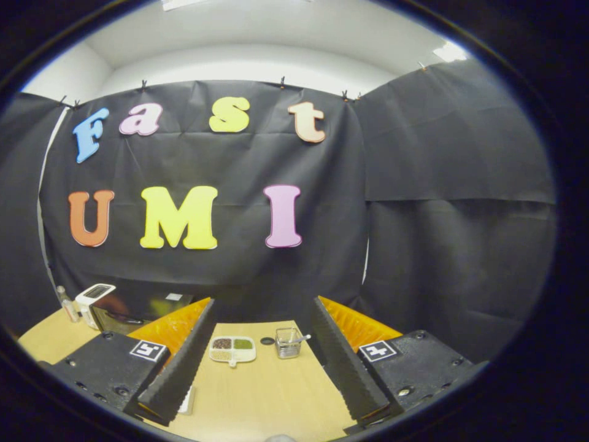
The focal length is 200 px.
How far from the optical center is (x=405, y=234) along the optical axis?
738 mm

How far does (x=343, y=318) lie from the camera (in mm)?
109

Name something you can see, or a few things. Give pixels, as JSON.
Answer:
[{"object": "wooden table", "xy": [249, 399]}]

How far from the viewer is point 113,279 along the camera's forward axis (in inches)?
23.18

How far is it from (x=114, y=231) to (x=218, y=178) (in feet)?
1.93

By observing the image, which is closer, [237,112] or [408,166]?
[408,166]

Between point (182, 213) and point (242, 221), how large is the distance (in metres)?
0.27

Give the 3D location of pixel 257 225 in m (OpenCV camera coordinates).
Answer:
(-0.158, 0.022, 0.835)

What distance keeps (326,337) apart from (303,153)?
92.2cm

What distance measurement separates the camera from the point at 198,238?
769mm

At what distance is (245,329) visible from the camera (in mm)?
680

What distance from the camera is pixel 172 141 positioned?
0.72 meters

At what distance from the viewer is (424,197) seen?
2.118 ft

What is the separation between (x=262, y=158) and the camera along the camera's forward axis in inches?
33.56

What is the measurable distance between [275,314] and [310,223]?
528mm

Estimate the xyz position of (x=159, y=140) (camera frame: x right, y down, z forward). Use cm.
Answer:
(-61.8, -44.9, 69.2)

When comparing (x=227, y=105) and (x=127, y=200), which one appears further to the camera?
(x=227, y=105)

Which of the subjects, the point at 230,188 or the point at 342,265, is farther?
the point at 342,265
